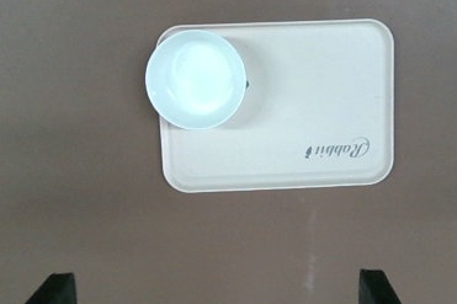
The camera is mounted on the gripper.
(1) narrower than 200mm, the bowl located at column 195, row 73?
Solution: Yes
(2) What's the camera depth reading for the bowl located at column 195, row 73? (Unit: mm)
Solution: 604
